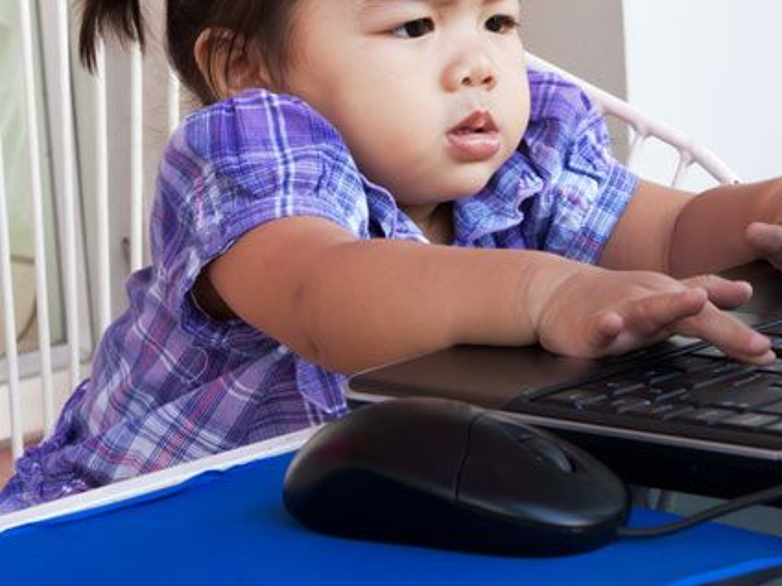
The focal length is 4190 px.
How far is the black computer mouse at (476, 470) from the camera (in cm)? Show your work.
Opposite edges: (292, 459), (630, 499)
Real span ≈ 10.9 cm
Span in pixels = sqrt((630 - 292)^2 + (499 - 459)^2) = 340 px
Depth = focal length * real span / span in pixels = 4190 * 10.9 / 340 = 134.3 cm
